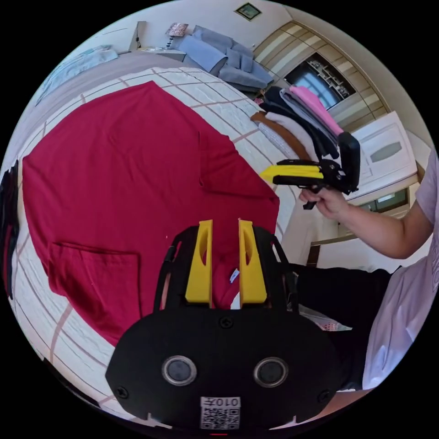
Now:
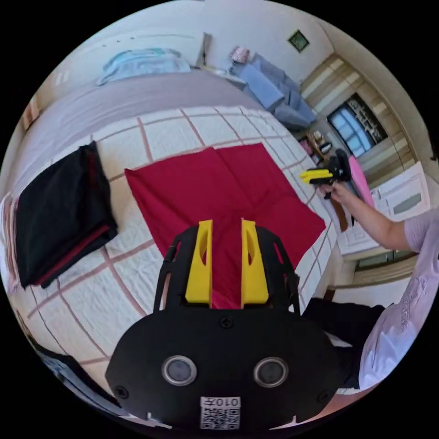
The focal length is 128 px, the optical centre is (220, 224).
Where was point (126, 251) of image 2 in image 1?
out of view
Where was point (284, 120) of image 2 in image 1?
[232, 81]
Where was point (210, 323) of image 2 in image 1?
on the gripper
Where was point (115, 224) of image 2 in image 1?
out of view
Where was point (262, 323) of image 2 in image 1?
on the gripper
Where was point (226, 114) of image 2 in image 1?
[130, 77]
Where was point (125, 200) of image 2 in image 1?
out of view
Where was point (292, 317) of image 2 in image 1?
on the gripper
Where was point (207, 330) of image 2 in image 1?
on the gripper
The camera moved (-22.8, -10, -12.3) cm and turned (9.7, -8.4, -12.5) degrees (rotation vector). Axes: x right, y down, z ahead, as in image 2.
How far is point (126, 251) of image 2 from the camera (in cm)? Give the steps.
In image 1: out of view, so can't triangulate
Depth by eye ≈ 21.6 cm
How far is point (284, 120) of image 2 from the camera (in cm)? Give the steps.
In image 1: (232, 81)
Lens distortion: too large to triangulate
Depth by eye ≈ 148.7 cm
